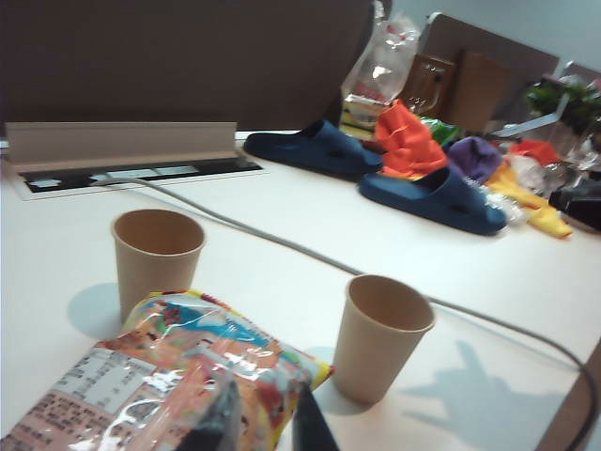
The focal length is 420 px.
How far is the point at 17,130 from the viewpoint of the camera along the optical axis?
1.839 ft

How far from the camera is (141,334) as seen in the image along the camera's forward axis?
0.244 meters

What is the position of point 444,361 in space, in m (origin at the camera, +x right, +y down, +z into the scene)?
(0.141, 0.139, 0.443)

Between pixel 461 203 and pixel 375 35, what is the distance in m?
0.450

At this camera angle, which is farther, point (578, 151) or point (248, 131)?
point (578, 151)

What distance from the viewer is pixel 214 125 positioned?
775 millimetres

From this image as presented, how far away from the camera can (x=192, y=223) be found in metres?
0.380

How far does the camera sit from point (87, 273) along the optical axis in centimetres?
42.6

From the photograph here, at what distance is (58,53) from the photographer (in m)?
0.573

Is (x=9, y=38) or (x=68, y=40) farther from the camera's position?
(x=68, y=40)

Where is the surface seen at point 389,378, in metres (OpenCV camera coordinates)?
(0.067, 0.125, 0.354)

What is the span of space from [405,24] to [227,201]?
2.087ft

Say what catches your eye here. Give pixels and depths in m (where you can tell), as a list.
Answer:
- bag (159, 375): 0.215 m
- cable (285, 244)

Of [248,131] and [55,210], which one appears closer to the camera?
[55,210]

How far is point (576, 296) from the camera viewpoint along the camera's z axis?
64.7cm

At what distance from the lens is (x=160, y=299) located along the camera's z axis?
273 mm

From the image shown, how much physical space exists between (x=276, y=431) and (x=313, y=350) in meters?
0.176

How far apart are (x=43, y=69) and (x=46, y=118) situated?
0.071 metres
